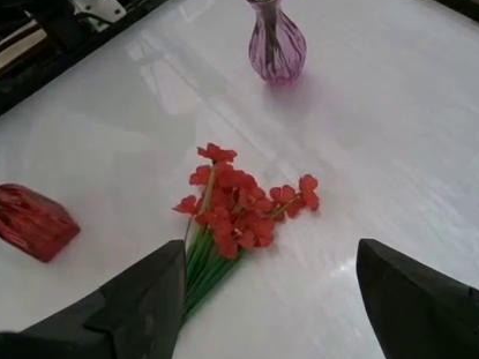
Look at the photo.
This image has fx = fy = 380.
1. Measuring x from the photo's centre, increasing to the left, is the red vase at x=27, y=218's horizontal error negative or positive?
positive
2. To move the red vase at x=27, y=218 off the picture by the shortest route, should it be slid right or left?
left
